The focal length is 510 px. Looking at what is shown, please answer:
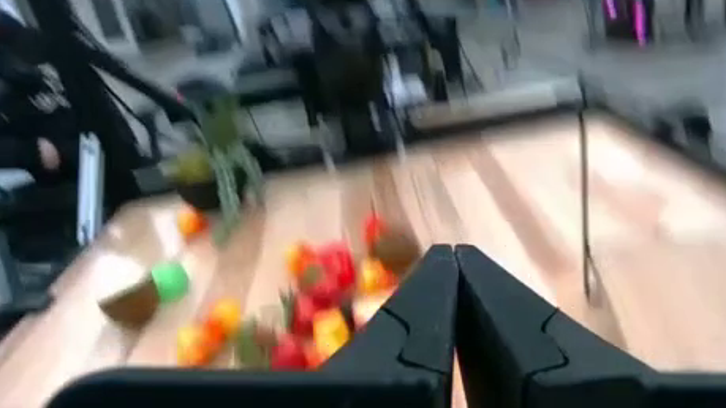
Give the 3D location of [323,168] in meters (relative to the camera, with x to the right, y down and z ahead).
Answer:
(-0.057, -0.053, 0.763)

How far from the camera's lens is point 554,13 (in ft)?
15.15

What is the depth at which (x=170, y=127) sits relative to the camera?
2.584ft

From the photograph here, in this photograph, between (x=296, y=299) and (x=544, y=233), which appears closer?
(x=296, y=299)

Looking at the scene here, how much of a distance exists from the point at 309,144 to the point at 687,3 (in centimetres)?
515.5

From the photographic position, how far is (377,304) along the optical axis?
15.57 inches

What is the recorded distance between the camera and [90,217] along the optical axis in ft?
2.28

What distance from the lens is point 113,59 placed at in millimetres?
713

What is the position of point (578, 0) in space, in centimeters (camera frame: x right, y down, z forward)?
(201.8, -190.7, 455.7)

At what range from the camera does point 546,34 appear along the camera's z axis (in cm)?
469.5

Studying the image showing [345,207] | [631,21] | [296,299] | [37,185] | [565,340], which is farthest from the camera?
[631,21]

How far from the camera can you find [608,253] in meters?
0.36

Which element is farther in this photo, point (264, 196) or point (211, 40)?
point (211, 40)

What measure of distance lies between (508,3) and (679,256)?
479.3 cm

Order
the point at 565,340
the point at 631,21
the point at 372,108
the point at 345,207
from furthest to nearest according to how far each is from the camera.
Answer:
the point at 631,21 > the point at 372,108 > the point at 345,207 > the point at 565,340

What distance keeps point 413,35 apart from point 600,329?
15.79 inches

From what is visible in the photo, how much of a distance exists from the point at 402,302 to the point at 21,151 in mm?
934

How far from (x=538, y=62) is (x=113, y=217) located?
4.70m

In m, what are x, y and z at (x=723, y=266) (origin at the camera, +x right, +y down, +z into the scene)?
(0.240, 0.042, 0.322)

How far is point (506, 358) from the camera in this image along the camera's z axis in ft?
0.22

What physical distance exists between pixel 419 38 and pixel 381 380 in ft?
2.03

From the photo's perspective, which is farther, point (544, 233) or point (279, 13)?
point (279, 13)

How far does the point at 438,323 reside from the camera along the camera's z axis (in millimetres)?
70
